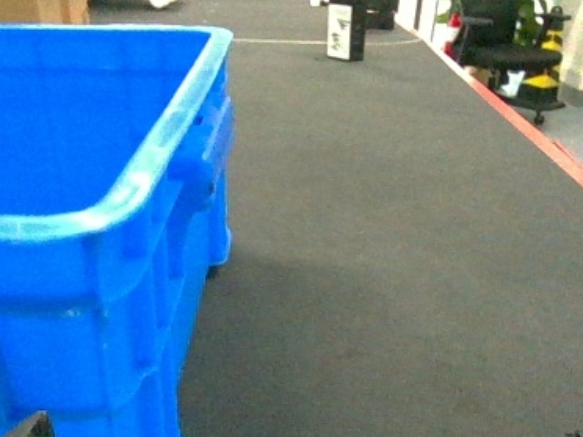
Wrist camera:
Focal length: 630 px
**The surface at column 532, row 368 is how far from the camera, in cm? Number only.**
40

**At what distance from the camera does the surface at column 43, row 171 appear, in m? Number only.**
0.50

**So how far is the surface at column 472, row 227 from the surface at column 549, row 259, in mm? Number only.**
77

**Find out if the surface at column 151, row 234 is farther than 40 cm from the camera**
no

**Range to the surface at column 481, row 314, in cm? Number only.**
46

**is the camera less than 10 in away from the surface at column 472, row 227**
no

